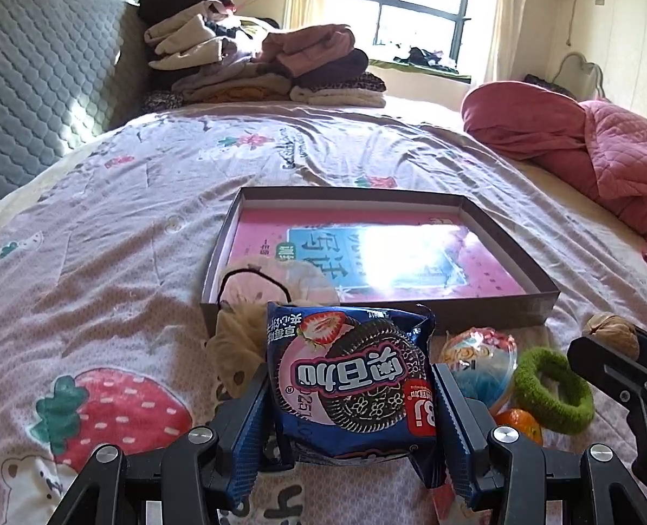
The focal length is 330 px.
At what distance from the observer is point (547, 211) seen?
49.4 centimetres

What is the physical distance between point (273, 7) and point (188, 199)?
2617mm

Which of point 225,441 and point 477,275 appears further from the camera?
point 477,275

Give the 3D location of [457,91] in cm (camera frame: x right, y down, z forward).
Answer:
(120.3, -163.0, 266.7)

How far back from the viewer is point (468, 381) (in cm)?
15.7

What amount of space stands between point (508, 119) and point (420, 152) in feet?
1.253

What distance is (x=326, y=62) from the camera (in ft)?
3.672

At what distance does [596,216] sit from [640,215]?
0.126 m

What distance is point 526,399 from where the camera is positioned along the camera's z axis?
169 mm

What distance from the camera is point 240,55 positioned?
1162 millimetres

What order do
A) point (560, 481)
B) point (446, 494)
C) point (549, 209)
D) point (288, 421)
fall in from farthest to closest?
point (549, 209) → point (446, 494) → point (288, 421) → point (560, 481)

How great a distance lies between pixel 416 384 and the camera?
0.098 metres

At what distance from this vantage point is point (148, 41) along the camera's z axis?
103.6cm

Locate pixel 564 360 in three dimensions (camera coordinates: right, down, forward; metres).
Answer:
(0.181, 0.073, 0.197)

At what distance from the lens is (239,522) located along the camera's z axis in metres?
0.128

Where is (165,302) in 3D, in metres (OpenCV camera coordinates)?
(-0.135, 0.032, 0.259)

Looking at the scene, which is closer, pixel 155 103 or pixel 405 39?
pixel 155 103

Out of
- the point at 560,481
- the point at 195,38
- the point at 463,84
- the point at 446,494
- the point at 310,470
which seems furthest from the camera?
the point at 463,84

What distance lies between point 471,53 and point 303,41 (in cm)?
255.0

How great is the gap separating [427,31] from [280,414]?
3.950 metres

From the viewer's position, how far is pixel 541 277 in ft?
0.915

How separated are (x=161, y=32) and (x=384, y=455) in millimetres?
1559

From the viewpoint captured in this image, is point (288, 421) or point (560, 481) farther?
point (288, 421)
